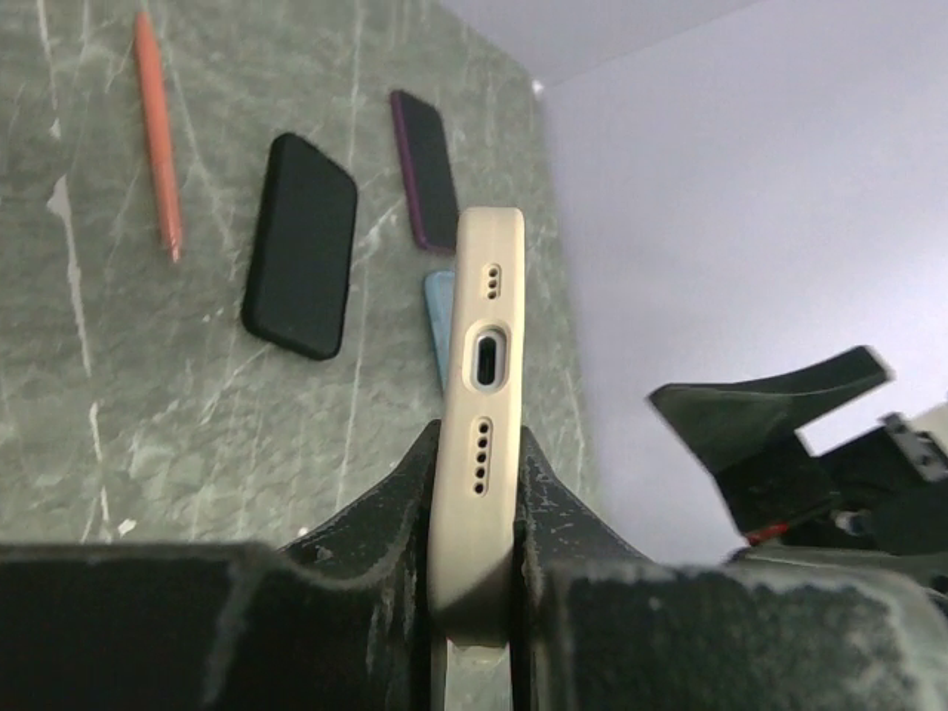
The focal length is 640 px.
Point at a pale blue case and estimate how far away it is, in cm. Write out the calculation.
Position in the image: (437, 285)
Endpoints: (439, 271), (439, 375)
Size in pixels = 375 - 271 = 104 px
Physical size ≈ 9.4 cm
Distance from the camera = focal length * physical size / size in pixels = 640 * 9.4 / 104 = 57.8 cm
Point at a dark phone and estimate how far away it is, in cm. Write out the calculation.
Position in the image: (415, 117)
Endpoints: (415, 98), (440, 251)
Size in pixels = sqrt((440 - 415)^2 + (251 - 98)^2) = 155 px
Physical size ≈ 14.6 cm
Distance from the camera = focal length * physical size / size in pixels = 640 * 14.6 / 155 = 60.3 cm
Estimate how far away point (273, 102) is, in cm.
44.5
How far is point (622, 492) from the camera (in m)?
0.870
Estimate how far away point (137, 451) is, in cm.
32.5
